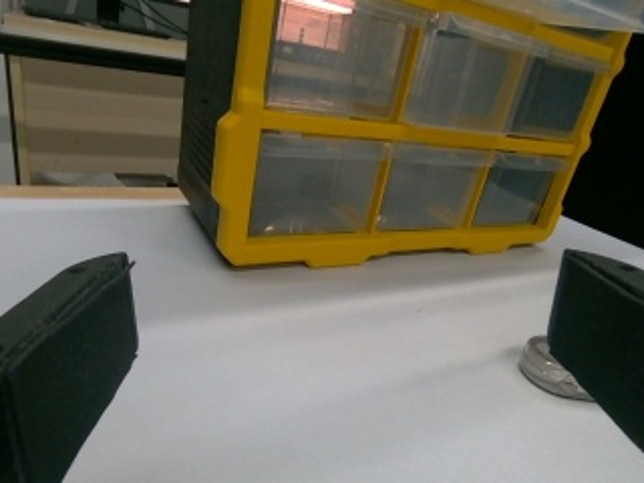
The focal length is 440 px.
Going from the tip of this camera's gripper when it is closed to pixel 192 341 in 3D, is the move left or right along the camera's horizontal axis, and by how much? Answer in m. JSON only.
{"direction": "left", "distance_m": 0.077}

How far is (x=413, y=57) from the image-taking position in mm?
327

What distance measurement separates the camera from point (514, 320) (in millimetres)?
345

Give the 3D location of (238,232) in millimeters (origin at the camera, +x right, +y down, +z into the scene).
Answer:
(-59, -6, 307)

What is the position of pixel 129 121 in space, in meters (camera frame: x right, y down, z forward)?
(-0.597, -0.372, 1.319)

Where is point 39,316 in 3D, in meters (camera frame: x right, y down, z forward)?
(-0.043, 0.012, 0.064)

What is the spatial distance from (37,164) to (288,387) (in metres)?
1.335

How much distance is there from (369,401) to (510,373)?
0.345 ft

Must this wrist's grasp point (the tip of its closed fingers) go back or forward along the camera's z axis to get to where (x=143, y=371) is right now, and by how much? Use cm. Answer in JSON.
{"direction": "forward", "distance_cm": 10.1}

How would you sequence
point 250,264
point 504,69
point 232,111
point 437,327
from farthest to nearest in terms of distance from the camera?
point 504,69, point 250,264, point 437,327, point 232,111

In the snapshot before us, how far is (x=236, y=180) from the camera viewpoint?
29.0cm

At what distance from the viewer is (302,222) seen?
1.145 ft

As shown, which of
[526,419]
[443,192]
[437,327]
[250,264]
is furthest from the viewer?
[443,192]

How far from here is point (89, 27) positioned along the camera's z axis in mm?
1264

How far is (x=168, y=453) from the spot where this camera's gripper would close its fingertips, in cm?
12.1

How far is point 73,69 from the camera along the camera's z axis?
1179 millimetres

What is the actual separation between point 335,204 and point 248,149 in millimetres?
97

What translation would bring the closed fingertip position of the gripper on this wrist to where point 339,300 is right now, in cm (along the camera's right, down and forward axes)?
(0.9, 3.6, 20.5)

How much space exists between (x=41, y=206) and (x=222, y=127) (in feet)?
0.674

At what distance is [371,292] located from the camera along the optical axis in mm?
340

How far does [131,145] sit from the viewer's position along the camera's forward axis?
135.0 cm

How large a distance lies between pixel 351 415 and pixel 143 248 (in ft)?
0.680

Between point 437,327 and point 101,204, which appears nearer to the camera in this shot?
point 437,327

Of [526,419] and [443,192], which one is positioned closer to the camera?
[526,419]

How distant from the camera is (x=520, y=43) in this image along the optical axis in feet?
1.192

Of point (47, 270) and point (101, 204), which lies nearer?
point (47, 270)

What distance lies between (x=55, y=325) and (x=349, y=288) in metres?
0.283
